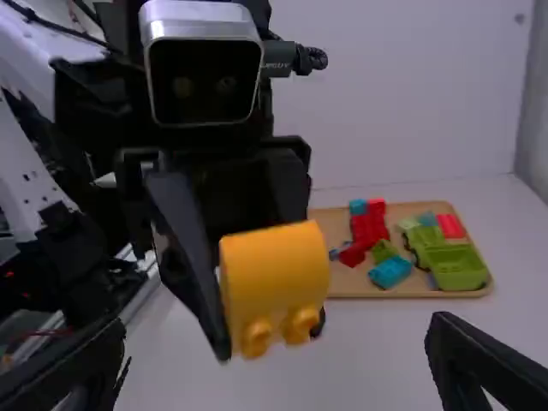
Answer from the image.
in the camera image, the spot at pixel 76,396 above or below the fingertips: Below.
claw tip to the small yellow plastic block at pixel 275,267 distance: 1.8 cm.
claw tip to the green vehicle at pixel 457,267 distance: 44.8 cm.
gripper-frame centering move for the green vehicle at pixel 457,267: 25.1 cm to the right, then 20.2 cm down.
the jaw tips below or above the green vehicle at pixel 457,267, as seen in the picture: Below.
